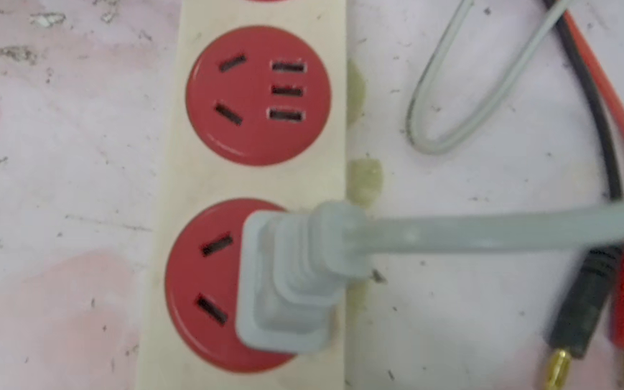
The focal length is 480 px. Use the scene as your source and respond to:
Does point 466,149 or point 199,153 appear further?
point 466,149

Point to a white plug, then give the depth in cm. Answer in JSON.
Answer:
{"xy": [284, 287], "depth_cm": 8.6}

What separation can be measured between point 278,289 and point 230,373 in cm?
2.9

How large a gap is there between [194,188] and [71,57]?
0.251ft

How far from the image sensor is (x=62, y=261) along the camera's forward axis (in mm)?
132

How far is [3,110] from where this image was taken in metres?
0.14

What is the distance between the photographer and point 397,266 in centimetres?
14.9

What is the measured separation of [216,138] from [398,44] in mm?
79

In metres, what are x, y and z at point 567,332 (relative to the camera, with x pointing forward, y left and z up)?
(0.145, -0.063, -0.033)

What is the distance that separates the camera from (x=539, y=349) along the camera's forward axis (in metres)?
0.15

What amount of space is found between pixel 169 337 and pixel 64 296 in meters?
0.05

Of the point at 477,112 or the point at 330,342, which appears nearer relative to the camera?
the point at 330,342

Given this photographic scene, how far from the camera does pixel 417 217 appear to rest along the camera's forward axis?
154 millimetres

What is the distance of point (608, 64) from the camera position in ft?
0.59

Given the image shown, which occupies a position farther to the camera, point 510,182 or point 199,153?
point 510,182

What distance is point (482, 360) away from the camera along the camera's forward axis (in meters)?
0.14

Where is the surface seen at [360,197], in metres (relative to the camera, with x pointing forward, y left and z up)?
(0.153, -0.013, 0.000)

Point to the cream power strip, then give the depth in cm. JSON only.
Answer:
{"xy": [262, 12], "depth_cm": 13.1}

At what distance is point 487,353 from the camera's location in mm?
146
